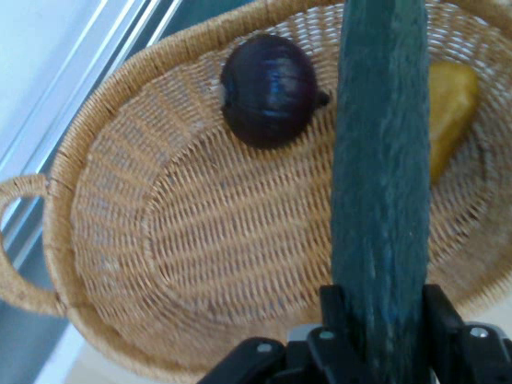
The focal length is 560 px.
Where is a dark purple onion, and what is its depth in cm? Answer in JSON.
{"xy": [273, 96], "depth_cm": 39.1}
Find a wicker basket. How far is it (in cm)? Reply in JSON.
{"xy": [187, 235], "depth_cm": 44.7}
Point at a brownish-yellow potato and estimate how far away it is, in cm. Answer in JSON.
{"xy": [453, 80], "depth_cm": 37.4}
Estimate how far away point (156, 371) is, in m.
0.352
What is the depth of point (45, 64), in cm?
55.3
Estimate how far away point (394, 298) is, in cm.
16.2
